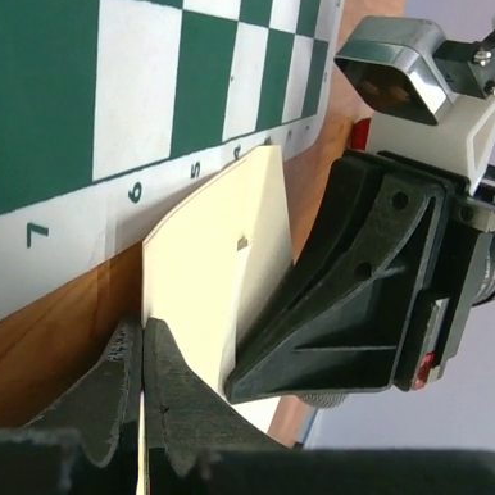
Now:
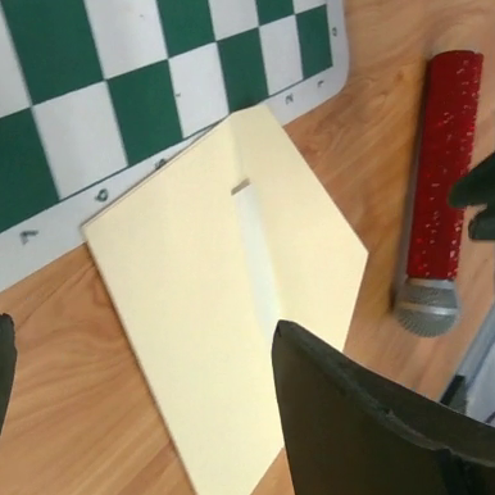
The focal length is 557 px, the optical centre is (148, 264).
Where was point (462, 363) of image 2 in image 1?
[301, 443]
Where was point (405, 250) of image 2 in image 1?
hidden
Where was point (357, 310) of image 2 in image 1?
hidden
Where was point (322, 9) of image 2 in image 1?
[326, 47]
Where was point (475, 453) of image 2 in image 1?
on the gripper
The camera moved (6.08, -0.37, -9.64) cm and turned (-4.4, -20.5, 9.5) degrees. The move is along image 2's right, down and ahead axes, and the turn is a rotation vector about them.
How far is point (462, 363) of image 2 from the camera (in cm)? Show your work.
Same point in image 1: (301, 443)
Lens distortion: small
Corrected for the turn = (301, 443) rotated by (4.4, 20.5, -9.5) degrees = (575, 376)
Parallax in x = 575 - 462 = 113 px
Pixels from centre = 575 - 148 = 427 px
Depth = (focal length * move right - pixels from centre * move ahead) / parallax = (557 * 6.08 - 427 * (-9.64)) / 113 = (3386.56 - (-4116.28)) / 113 = 7502.84 / 113 = 66.4 cm
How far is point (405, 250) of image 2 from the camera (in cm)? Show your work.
Same point in image 1: hidden, so can't triangulate
Depth: about 48.4 cm
